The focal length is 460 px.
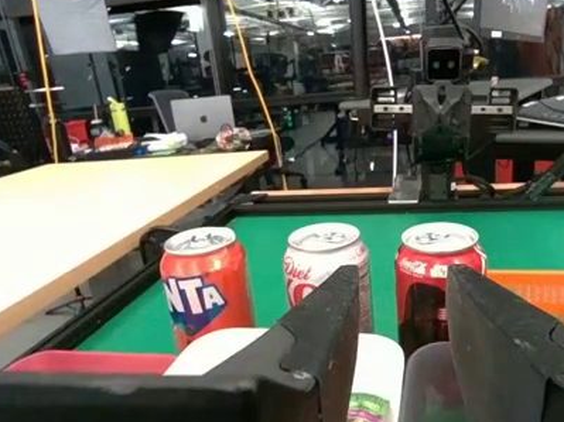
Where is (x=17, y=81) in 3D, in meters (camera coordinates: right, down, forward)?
(-1.176, -0.587, 2.263)

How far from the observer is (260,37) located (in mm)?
3693

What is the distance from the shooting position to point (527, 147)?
95.8cm

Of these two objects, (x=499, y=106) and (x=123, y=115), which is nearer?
(x=499, y=106)

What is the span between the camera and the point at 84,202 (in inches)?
38.50

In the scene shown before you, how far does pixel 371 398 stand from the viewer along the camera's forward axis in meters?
0.28

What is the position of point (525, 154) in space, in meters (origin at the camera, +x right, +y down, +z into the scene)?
(0.551, -0.129, 0.969)

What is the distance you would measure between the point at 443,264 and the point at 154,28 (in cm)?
384.1

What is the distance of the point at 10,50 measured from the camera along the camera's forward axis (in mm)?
3606

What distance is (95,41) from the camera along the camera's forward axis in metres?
3.42

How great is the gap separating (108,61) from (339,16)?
181.6cm

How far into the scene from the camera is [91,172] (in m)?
1.29

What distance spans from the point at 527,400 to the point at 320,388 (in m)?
0.03

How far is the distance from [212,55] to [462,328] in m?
3.65

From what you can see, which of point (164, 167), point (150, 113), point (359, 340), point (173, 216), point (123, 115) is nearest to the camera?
point (359, 340)

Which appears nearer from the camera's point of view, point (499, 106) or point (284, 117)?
point (499, 106)

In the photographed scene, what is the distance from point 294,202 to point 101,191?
0.46 meters

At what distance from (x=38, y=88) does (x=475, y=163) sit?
205.9cm

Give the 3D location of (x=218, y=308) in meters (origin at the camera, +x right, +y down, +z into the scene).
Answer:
(-0.046, 0.073, 0.355)

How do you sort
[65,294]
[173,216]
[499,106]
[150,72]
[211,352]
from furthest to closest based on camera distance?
[150,72], [173,216], [65,294], [499,106], [211,352]

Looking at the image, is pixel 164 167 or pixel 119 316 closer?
pixel 119 316

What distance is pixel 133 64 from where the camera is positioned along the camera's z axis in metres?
3.77

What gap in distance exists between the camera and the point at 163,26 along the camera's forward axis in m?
3.68
